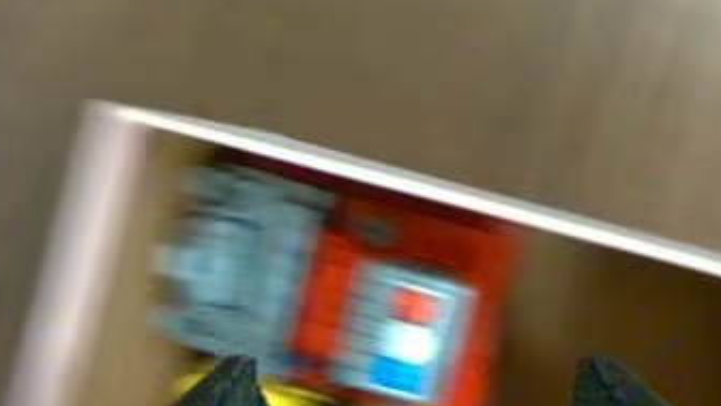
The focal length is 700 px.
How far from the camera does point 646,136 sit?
0.762 feet

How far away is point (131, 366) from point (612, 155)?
166 mm

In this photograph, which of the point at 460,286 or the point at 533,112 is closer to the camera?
the point at 460,286

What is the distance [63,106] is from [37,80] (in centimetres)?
1.6

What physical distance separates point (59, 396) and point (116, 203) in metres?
0.047

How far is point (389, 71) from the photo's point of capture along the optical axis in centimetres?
25.3

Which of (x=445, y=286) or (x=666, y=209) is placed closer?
(x=445, y=286)

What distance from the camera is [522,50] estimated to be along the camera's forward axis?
9.51 inches

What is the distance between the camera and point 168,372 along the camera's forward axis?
232 mm

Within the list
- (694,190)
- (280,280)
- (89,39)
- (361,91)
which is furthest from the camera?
(89,39)

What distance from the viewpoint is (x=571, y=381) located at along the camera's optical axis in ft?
0.789

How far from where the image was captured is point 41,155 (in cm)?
28.8

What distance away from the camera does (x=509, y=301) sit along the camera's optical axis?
9.60 inches

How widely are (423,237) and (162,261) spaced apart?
7.4cm

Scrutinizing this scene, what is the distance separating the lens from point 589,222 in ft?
0.765

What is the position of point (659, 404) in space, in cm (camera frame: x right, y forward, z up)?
(3.3, 7.5, -2.2)

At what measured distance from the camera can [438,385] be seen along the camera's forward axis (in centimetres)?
17.1

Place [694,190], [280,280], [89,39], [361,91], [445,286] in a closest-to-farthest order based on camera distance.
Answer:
[445,286]
[280,280]
[694,190]
[361,91]
[89,39]

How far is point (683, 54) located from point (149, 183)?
17.7cm

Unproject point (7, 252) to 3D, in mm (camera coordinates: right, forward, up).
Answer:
(-140, 293, -19)

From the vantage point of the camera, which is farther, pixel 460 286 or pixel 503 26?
pixel 503 26

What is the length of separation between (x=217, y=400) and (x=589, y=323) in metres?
0.183

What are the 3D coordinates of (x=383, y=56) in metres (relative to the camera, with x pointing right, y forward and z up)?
(0.009, 0.254, 0.054)
